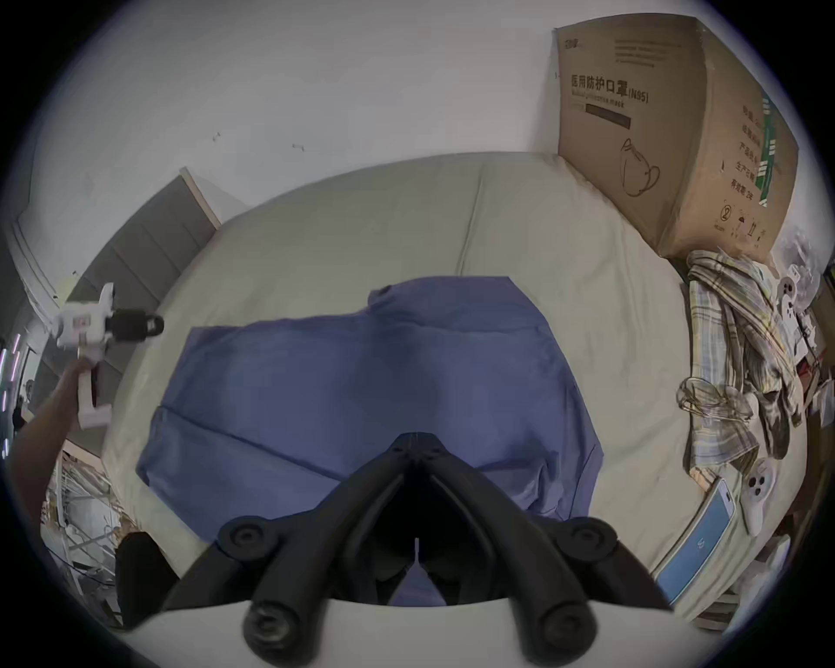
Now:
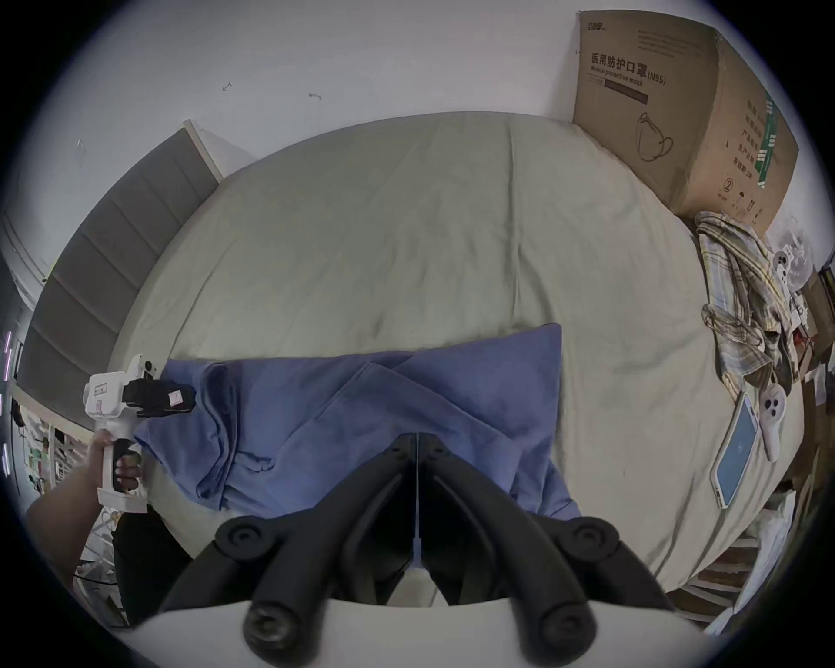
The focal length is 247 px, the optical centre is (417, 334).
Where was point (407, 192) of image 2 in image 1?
[358, 270]
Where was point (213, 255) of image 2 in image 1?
[201, 318]
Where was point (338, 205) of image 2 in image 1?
[298, 284]
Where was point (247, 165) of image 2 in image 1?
[243, 210]
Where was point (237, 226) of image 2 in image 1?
[222, 291]
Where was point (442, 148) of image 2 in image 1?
[407, 206]
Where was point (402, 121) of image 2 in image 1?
[381, 169]
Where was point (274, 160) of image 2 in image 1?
[264, 211]
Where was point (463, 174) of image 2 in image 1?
[417, 243]
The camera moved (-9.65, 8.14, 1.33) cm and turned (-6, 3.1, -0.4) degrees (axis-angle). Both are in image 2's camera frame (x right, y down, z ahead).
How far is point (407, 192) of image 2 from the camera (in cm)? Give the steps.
Match in image 1: (358, 270)
Lens distortion: too large to triangulate
Estimated depth ≈ 34.5 cm
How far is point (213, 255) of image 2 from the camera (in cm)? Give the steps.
Match in image 1: (201, 318)
Lens distortion: too large to triangulate
Estimated depth ≈ 37.6 cm
